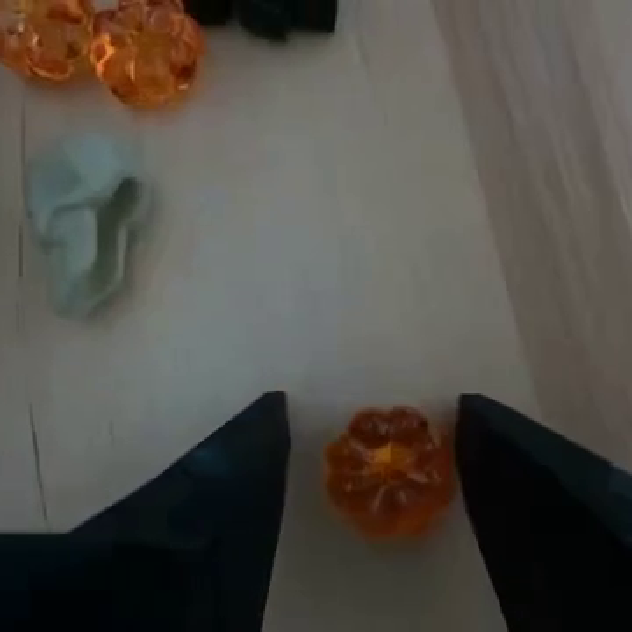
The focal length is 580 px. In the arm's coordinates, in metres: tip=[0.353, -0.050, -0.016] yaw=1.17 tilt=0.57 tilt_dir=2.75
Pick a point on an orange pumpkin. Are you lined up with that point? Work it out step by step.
Orange pumpkin: at (388, 466)
Going straight down, the gripper lands at: (370, 416)
Offset right in the picture ~ 0.002 m
Offset up in the picture ~ -0.009 m
Picture right, in the arm's axes = (cos(yaw), sin(yaw)) = (cos(1.17), sin(1.17)) = (0.390, 0.921)
Picture up, in the arm's axes = (-sin(yaw), cos(yaw)) = (-0.921, 0.390)
Move = offset right * picture right + offset up * picture up = 0.002 * (0.390, 0.921) + (-0.009) * (-0.921, 0.390) = (0.009, -0.002) m
Goal = tip + move = (0.353, -0.050) + (0.009, -0.002) = (0.362, -0.052) m
Length of the move = sqrt(0.009**2 + (-0.002)**2) = 0.009 m
Lined up (within 0.02 m)? 0.009 < 0.02, so yes
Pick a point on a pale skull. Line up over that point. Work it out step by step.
Pale skull: at (85, 222)
Going straight down, the gripper lands at: (370, 416)
Offset right in the picture ~ -0.053 m
Offset up in the picture ~ 0.034 m
Picture right, in the arm's axes = (cos(yaw), sin(yaw)) = (cos(1.17), sin(1.17)) = (0.390, 0.921)
Picture up, in the arm's axes = (-sin(yaw), cos(yaw)) = (-0.921, 0.390)
Move = offset right * picture right + offset up * picture up = -0.053 * (0.390, 0.921) + 0.034 * (-0.921, 0.390) = (-0.052, -0.036) m
Goal = tip + move = (0.353, -0.050) + (-0.052, -0.036) = (0.301, -0.086) m
Length of the move = sqrt((-0.052)**2 + (-0.036)**2) = 0.063 m
Lined up before moving (within 0.02 m)? 0.063 >= 0.02, so no
